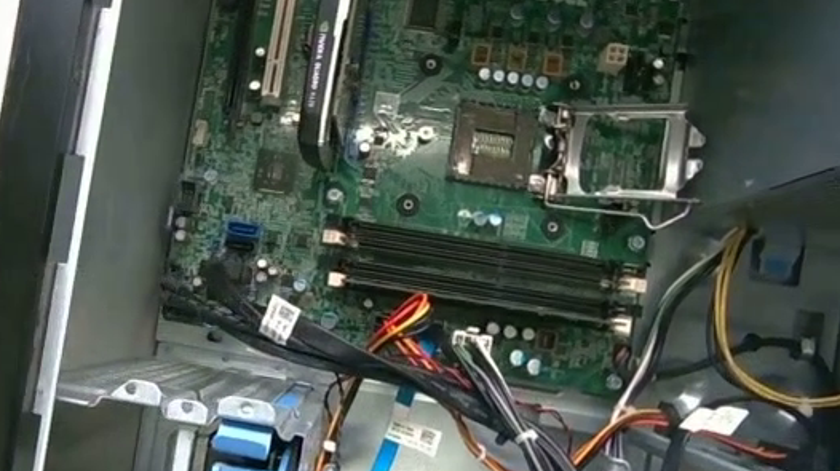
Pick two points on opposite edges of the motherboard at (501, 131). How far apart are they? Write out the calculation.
True size ≈ 25.0 cm
Edge pixels: (201, 76), (693, 167)
Size in pixels = √((693 − 201)² + (167 − 76)²) = 500 px
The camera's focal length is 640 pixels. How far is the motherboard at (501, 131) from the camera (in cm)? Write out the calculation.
Depth = focal length × true size ÷ size in pixels = 640 × 25.0 ÷ 500 = 32.0 cm
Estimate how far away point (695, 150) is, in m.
0.298
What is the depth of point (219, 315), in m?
0.276
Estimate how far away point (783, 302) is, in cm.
32.8
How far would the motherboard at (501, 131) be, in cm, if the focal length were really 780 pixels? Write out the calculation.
Depth = focal length × true size ÷ size in pixels = 780 × 25.0 ÷ 500 = 39.0 cm
